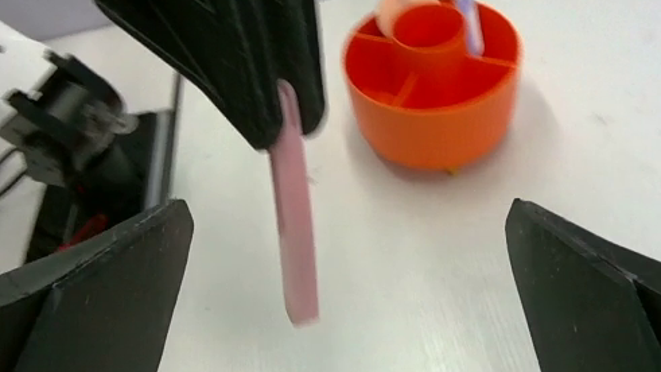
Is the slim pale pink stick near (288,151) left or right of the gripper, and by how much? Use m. From here, 0.016 metres left.
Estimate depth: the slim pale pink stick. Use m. Roughly 0.149 metres.
